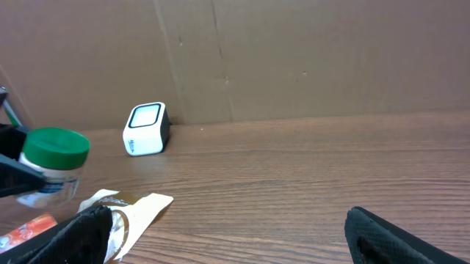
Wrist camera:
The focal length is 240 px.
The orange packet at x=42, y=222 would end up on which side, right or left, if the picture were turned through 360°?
Left
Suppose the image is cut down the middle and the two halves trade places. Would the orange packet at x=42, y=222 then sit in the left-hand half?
No
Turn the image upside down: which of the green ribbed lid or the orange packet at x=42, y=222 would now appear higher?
The orange packet
